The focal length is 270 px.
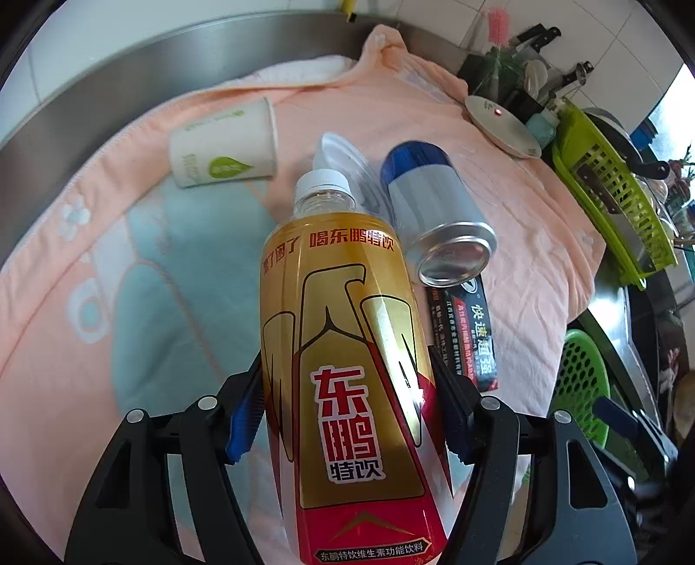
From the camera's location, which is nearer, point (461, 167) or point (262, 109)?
point (262, 109)

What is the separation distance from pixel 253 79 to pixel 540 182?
0.494 m

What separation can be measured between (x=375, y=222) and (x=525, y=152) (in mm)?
488

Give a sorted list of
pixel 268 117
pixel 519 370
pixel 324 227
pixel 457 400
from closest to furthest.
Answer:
pixel 457 400 → pixel 324 227 → pixel 268 117 → pixel 519 370

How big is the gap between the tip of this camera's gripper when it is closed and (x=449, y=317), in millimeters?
88

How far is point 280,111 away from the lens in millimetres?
264

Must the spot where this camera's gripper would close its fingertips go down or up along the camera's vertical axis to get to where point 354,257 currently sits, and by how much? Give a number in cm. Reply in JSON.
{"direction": "up", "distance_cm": 4.3}

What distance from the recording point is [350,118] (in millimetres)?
286

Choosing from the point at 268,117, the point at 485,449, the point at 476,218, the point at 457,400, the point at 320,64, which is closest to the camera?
the point at 485,449

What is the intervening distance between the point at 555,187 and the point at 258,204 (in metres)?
0.497

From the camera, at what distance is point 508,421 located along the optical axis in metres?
0.062

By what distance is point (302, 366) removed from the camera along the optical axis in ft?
0.258

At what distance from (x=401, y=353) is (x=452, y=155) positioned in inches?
12.62

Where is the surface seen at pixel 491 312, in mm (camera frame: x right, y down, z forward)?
(128, 29, 217)

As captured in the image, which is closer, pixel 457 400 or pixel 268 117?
pixel 457 400

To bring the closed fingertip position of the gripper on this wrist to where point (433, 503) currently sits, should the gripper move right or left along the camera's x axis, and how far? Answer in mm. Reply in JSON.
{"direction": "right", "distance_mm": 25}

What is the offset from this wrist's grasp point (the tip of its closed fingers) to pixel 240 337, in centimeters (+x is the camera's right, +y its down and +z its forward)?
(-6.9, 0.1, 2.7)

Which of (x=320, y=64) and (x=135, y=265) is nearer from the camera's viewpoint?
(x=135, y=265)

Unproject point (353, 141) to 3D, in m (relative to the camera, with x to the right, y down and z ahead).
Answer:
(0.005, -0.153, 0.267)

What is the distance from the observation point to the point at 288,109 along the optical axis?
10.56 inches

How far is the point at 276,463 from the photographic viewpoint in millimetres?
72

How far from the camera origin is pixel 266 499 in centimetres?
11.7

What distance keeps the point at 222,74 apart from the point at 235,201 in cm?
18.6

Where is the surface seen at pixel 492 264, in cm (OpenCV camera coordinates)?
(14.3, -1.6, 24.2)

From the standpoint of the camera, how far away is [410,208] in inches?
6.08

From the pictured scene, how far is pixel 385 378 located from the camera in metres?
0.076

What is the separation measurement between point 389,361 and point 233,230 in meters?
0.159
